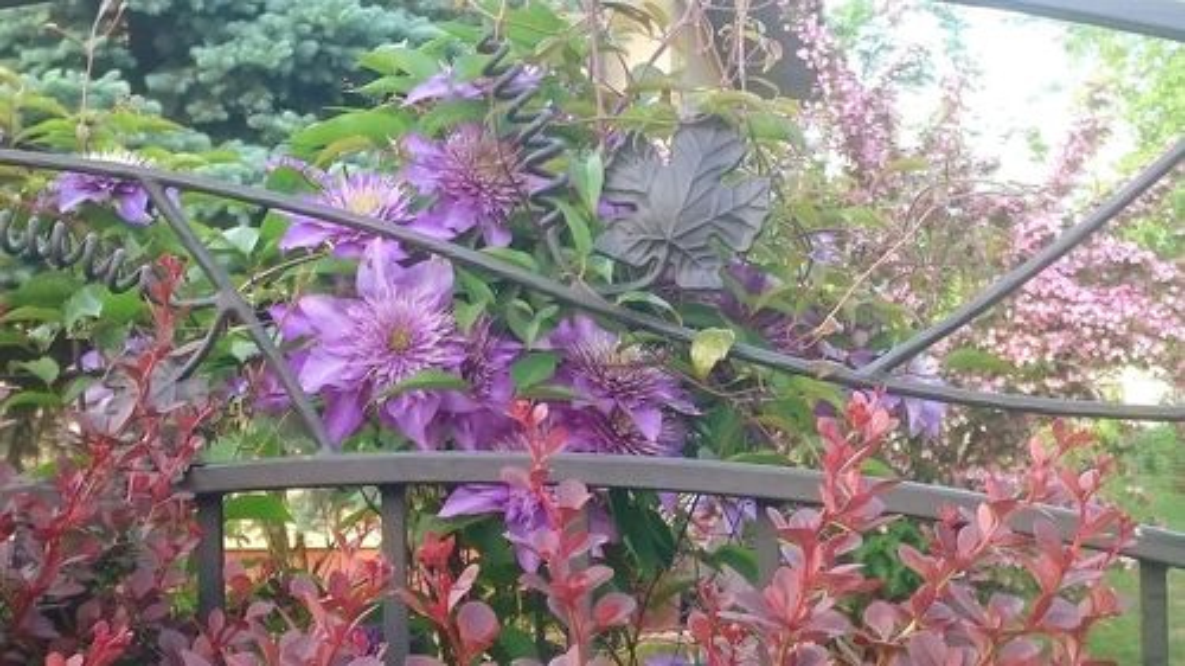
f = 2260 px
The metal post @ (209, 555) is how far from the metal bar @ (238, 309)? approximately 0.17 meters
Depth estimate for the metal bar @ (238, 309), please. approximately 1.54 meters
Compute the depth of the green leaf @ (351, 129) in camera coordinates. approximately 1.68 meters
Need depth of the metal post @ (209, 555) from the camera. approximately 1.56 meters
Estimate the distance that separates the purple clematis flower @ (380, 344) and the decorative metal leaf ornament @ (683, 205). approximately 0.23 meters
What's the distance from my viewpoint to the decorative metal leaf ornament @ (683, 205)? approximately 1.50 meters
Can you estimate how far the green leaf @ (351, 129) is from point (543, 41)? approximately 0.16 meters
Estimate how far from the lens the purple clematis flower @ (380, 344) is. approximately 1.54 meters
